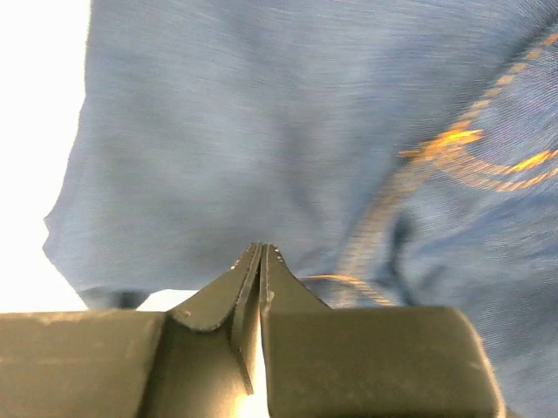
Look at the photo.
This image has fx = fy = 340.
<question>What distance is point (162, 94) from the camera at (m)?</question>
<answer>0.19 m</answer>
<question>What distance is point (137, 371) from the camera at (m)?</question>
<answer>0.03 m</answer>
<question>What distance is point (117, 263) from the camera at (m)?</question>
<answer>0.23 m</answer>
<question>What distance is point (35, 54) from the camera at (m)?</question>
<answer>0.22 m</answer>
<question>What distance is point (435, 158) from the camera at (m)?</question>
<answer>0.18 m</answer>
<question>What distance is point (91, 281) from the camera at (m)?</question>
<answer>0.24 m</answer>
